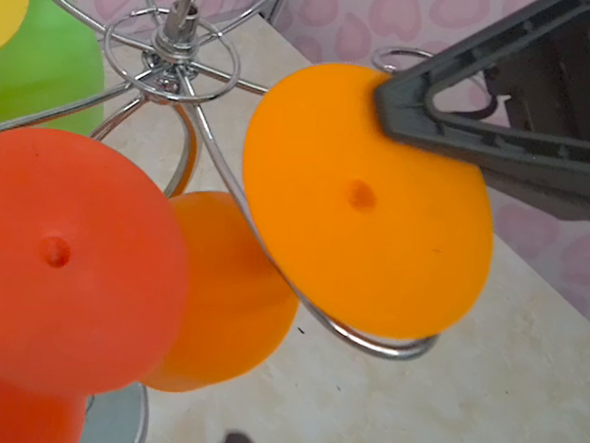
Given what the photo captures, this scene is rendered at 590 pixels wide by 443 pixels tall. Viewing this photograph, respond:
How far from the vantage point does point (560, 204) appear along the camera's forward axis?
0.733 ft

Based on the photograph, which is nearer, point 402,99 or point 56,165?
point 56,165

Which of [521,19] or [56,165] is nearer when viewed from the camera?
[56,165]

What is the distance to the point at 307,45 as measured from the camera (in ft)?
3.164

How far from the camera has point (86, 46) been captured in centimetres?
31.8

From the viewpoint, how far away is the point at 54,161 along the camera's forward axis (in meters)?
0.163

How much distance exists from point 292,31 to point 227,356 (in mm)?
799

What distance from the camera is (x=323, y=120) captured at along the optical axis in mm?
185

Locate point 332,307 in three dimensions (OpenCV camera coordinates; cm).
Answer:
(0.7, 2.0, 16.9)

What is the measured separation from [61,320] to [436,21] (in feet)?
2.554

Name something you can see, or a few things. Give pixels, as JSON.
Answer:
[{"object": "wine glass rack", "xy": [174, 44]}]

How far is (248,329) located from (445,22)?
0.685 m

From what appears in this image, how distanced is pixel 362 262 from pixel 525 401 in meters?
0.547

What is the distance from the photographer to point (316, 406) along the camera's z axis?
0.566 meters

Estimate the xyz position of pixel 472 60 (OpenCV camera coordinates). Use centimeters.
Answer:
(4.9, -4.6, 20.4)

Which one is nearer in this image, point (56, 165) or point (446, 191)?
point (56, 165)

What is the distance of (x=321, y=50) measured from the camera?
0.951 meters

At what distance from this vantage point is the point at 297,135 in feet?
0.588
